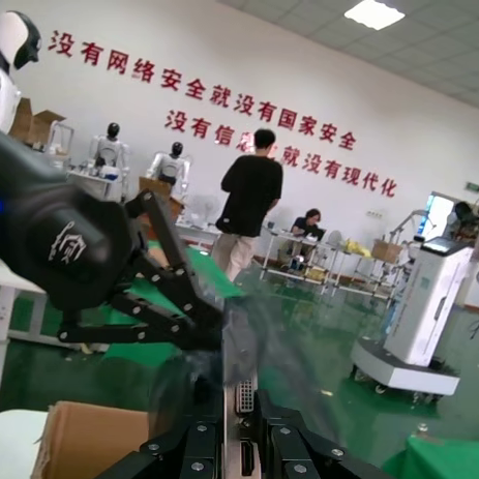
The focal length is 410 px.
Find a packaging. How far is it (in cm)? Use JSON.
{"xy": [384, 250], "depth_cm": 599.1}
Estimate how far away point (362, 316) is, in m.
5.192
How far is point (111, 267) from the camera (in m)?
0.253
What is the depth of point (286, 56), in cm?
627.6
